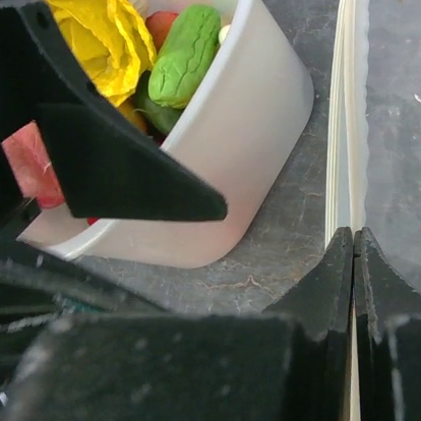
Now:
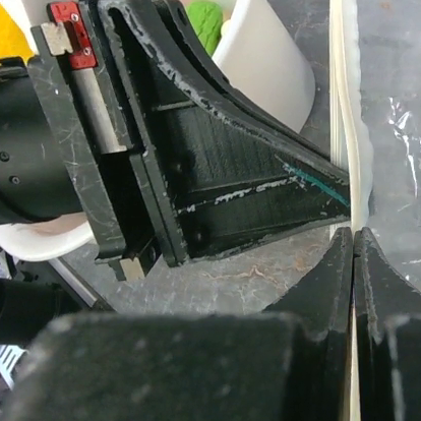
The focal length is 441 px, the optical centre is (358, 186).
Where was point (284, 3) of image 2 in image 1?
[282, 7]
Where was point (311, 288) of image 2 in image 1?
on the gripper
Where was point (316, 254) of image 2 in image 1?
[313, 265]
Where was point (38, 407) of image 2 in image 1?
on the gripper
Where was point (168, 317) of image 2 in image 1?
on the gripper
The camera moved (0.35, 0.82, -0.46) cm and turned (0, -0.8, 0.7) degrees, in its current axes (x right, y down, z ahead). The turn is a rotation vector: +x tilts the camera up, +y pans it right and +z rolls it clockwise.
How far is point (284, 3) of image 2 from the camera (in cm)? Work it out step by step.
Match in image 1: (282, 7)
Lens distortion: small
Without the rotation = (282, 7) rotated by (0, 0.8, -0.7) degrees = (286, 8)
Shift in y = 8 − 3 = 5 px, too small to triangulate
Depth by eye ≈ 50.4 cm
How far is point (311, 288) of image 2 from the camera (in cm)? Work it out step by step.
Match in image 1: it moves with the camera, so can't triangulate
Depth by eye ≈ 9.2 cm
